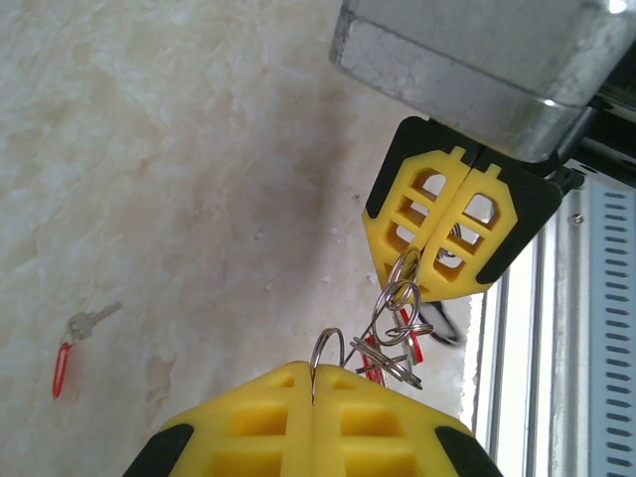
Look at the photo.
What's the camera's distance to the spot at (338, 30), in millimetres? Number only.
67

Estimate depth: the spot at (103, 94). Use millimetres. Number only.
446

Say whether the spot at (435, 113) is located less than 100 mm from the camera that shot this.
yes

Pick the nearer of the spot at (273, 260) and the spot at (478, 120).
spot at (478, 120)

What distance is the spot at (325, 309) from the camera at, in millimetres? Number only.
359

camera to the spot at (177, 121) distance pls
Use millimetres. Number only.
428

